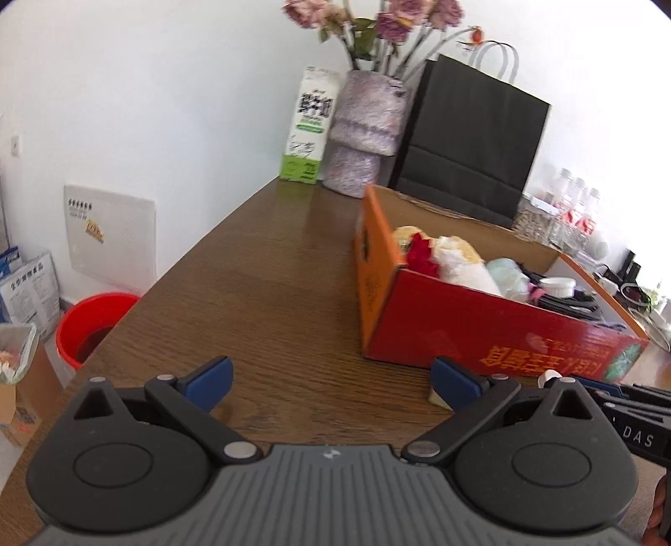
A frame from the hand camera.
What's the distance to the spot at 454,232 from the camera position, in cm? 39.2 cm
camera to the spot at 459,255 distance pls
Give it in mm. 244 mm
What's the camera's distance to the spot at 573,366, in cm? 21.1 cm
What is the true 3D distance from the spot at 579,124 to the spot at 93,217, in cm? 140.1 cm
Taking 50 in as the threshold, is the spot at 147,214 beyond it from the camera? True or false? false
